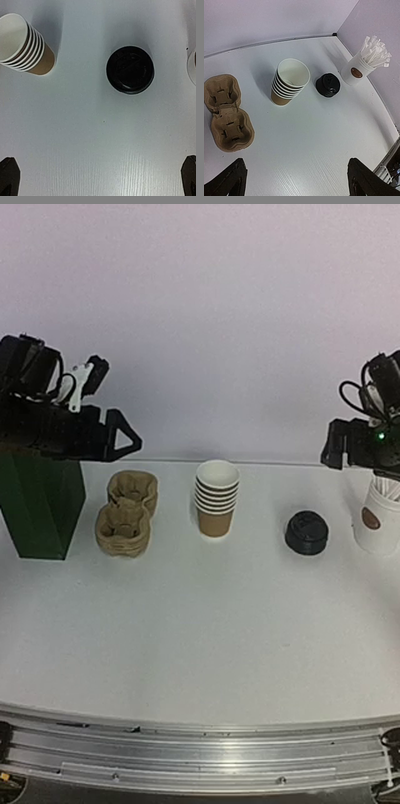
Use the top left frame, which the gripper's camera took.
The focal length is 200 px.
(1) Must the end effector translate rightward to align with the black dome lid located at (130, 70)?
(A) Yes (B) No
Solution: (A) Yes
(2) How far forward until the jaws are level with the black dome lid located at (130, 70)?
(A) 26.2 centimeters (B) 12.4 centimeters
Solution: (A) 26.2 centimeters
